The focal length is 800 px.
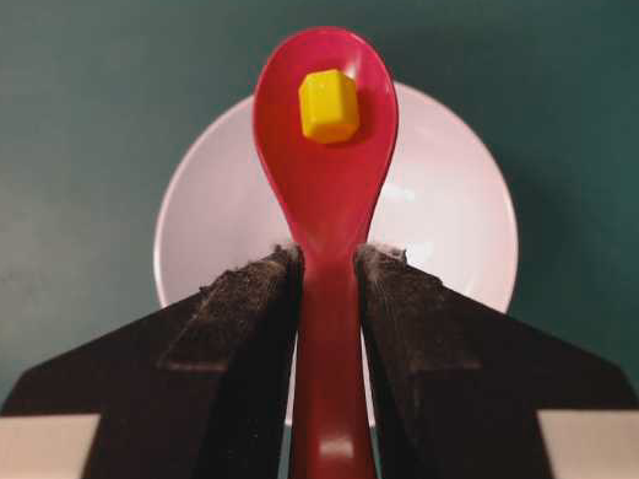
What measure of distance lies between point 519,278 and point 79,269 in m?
0.226

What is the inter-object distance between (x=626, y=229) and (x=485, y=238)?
0.288 ft

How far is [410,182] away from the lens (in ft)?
1.294

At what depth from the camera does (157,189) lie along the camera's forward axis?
1.401ft

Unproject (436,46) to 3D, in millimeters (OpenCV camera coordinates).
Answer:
(63, -104, 429)

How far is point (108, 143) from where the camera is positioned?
1.435 ft

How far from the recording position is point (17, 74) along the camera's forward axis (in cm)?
45.6

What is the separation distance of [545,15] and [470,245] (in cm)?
14.7

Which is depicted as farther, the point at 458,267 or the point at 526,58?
the point at 526,58

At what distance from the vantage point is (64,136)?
44.2 cm

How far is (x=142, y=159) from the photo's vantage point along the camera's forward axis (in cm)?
43.3

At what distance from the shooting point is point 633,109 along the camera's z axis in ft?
1.335

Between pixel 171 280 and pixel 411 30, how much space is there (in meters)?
0.197

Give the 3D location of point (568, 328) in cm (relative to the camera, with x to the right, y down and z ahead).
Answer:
(12.0, 4.3, 38.3)

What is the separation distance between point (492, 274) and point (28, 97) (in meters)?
0.278

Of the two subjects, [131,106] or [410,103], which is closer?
[410,103]

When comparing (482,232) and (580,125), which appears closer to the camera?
(482,232)

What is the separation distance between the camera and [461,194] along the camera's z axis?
14.48 inches

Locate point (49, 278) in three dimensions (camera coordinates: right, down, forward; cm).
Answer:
(-14.1, 2.0, 42.1)

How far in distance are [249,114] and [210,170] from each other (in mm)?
31

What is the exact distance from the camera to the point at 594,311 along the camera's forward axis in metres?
0.383
